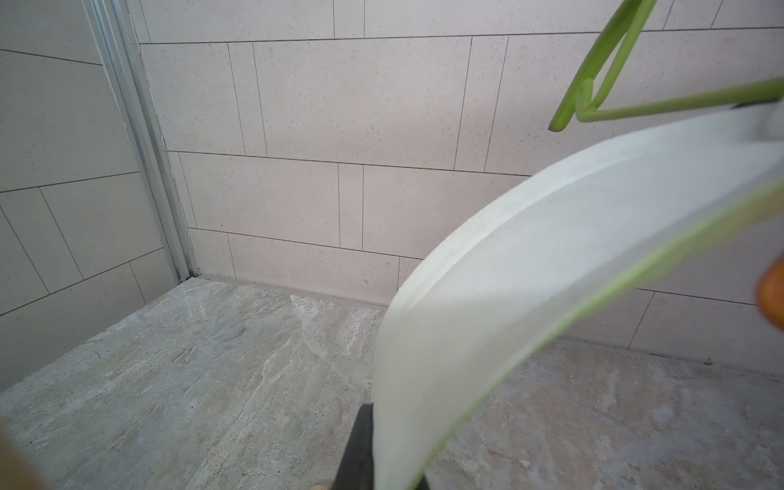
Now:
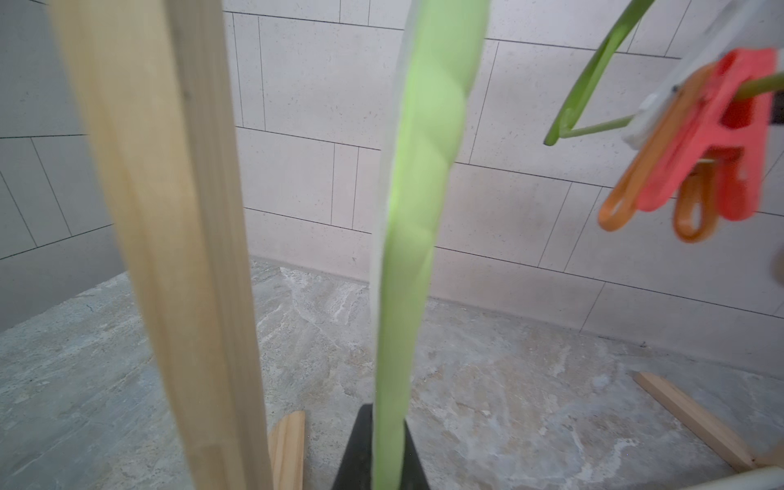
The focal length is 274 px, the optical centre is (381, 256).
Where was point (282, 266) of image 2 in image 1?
[292, 294]
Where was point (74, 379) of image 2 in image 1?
[73, 439]
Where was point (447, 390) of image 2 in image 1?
[477, 435]
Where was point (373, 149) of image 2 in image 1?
[378, 165]
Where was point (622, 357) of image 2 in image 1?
[685, 382]
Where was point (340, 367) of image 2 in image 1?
[354, 410]
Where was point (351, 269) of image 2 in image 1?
[364, 292]
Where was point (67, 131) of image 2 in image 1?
[73, 177]
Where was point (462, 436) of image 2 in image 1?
out of view
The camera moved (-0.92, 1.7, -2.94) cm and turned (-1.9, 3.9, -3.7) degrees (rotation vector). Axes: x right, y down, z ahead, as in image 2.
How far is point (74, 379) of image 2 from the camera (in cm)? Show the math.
Match in image 1: (73, 439)
Lens distortion: small, but non-square pixels can throw off triangulation
Depth ≈ 25.4 cm
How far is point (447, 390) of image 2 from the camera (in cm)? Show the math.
Match in image 1: (477, 435)
Lens distortion: small, but non-square pixels can throw off triangulation
Depth ≈ 29.0 cm
